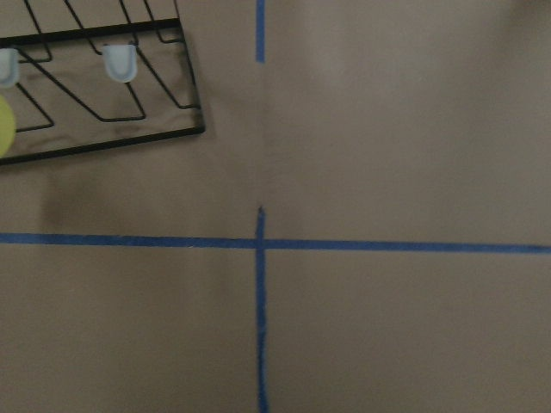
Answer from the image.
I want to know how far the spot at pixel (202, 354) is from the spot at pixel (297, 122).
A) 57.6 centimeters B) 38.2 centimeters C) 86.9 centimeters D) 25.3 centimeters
D
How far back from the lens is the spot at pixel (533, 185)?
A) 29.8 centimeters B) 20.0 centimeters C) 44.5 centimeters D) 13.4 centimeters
C
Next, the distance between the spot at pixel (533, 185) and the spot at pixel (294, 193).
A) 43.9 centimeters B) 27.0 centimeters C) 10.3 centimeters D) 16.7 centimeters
B
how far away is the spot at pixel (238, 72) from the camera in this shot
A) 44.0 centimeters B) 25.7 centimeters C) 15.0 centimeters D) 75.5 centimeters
A
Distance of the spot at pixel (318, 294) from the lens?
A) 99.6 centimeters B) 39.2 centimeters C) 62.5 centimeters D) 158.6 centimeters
B
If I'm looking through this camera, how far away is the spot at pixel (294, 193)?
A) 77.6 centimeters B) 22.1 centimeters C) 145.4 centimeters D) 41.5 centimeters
D
